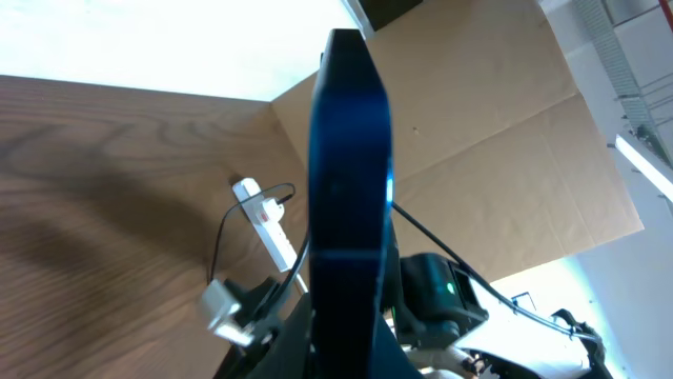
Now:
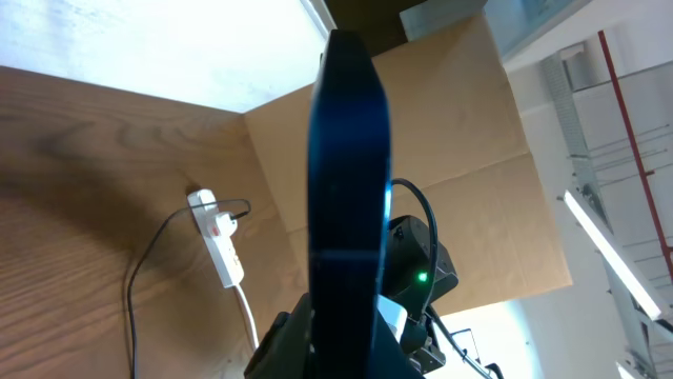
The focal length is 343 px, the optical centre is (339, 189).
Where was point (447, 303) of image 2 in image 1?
[504, 264]
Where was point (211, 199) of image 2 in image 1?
[255, 187]
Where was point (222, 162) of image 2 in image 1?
[259, 151]
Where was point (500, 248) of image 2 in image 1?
[557, 201]
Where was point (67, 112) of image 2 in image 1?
[109, 116]
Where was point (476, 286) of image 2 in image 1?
[535, 243]
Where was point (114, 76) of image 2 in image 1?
[145, 76]
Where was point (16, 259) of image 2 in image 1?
[89, 259]
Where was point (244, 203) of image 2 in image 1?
[288, 186]
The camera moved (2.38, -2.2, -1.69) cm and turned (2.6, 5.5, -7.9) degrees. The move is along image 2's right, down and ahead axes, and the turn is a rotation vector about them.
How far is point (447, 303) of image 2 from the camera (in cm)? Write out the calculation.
In image 1: (504, 264)
Lens distortion: small
Corrected for the turn = (504, 264) rotated by (-2.6, -5.5, 7.9) degrees = (455, 296)
Parallax in x = 455 - 447 = 8 px, too small to triangulate
Depth ≈ 105.6 cm
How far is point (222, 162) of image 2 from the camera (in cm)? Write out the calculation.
In image 1: (259, 151)
Lens distortion: small
Corrected for the turn = (259, 151) rotated by (-2.6, -5.5, 7.9) degrees = (229, 153)
Parallax in y = 153 - 162 = -9 px, too small to triangulate
Depth ≈ 87.2 cm
